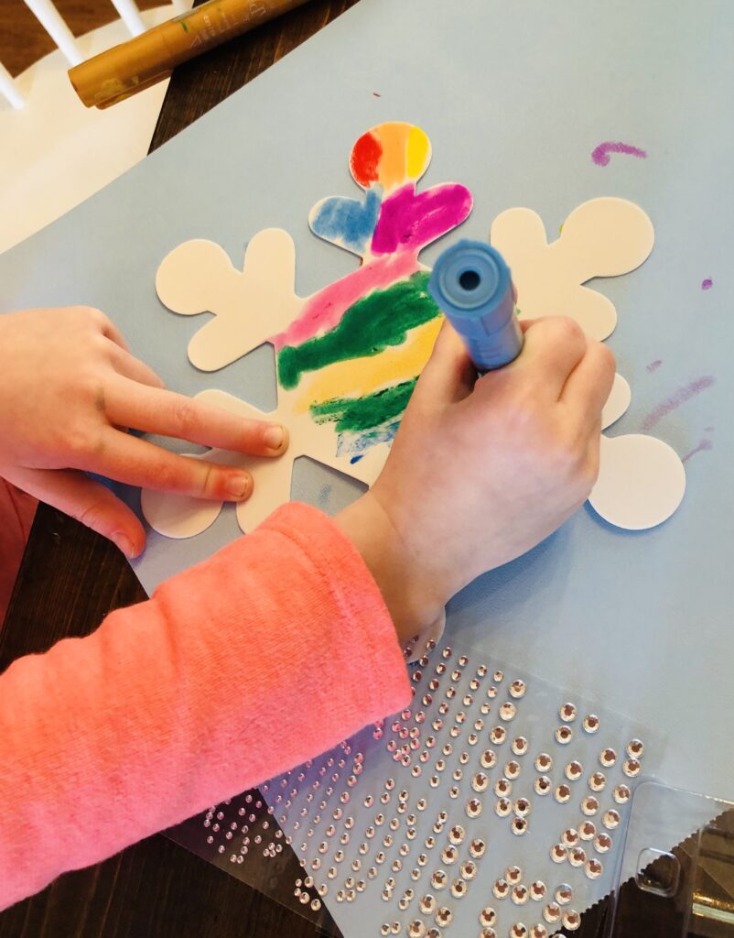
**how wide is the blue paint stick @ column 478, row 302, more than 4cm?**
no

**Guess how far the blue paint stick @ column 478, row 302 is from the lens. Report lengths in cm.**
approx. 30.1cm

